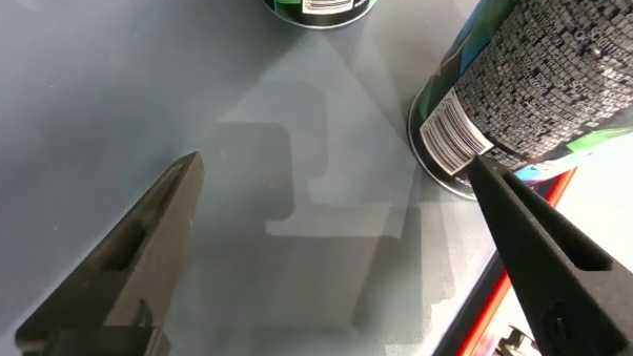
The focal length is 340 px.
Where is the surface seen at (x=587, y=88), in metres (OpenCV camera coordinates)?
(0.064, -0.021, 0.081)

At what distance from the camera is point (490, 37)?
9.7 centimetres

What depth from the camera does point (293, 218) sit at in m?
0.150

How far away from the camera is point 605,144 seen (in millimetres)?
95

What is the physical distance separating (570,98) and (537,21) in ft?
0.068

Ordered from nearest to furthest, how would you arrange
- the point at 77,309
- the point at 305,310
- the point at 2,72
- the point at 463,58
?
the point at 77,309
the point at 463,58
the point at 305,310
the point at 2,72

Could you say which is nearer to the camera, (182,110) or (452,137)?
(452,137)

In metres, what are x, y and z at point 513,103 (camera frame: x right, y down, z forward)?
(0.056, -0.021, 0.098)

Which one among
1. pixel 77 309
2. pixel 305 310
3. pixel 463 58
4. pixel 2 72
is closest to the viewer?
pixel 77 309

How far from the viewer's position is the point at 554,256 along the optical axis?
8.4cm

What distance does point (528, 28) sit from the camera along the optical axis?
3.37 inches

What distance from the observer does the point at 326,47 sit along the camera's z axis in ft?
0.585

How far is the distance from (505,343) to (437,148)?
8.3 cm

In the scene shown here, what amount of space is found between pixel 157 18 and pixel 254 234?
0.133 m

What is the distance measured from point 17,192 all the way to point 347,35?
6.79 inches

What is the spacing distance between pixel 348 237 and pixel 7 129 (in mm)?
168

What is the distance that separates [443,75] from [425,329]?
0.100m

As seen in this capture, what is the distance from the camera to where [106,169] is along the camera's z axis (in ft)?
0.506

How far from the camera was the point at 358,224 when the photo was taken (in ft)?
0.491

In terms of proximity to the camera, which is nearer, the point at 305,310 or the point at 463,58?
the point at 463,58

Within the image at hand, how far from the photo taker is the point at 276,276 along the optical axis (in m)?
0.141

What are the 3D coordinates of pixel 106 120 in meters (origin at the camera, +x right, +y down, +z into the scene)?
(-0.101, -0.028, 0.163)

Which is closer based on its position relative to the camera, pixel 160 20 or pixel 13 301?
pixel 13 301
